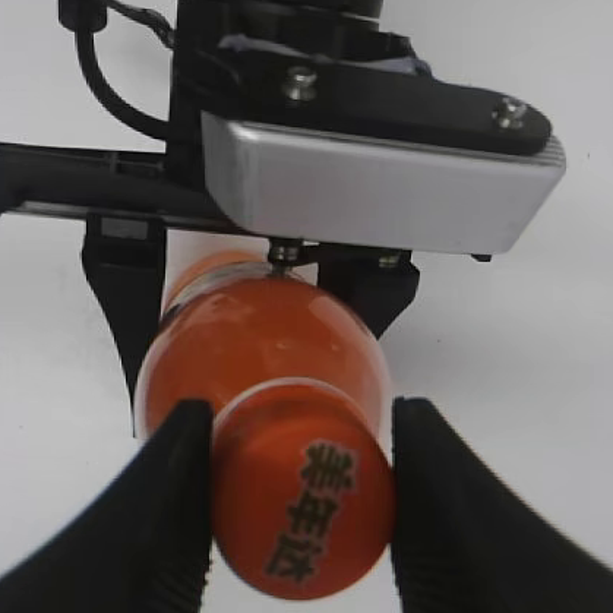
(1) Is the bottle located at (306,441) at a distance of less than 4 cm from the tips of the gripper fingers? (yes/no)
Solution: Yes.
